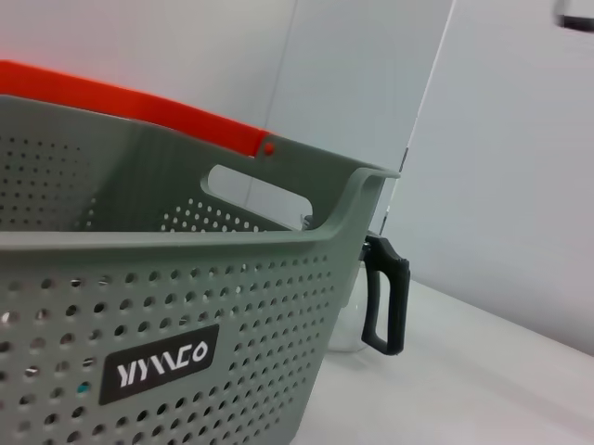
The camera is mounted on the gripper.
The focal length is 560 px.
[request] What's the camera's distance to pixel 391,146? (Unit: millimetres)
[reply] ~896 millimetres
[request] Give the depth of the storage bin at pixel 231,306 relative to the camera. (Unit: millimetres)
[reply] ~253 millimetres
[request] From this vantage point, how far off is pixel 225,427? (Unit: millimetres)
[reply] ~284 millimetres
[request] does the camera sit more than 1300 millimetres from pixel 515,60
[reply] no
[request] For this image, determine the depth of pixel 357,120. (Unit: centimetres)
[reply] ~78.5 centimetres
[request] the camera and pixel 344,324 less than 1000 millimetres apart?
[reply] yes
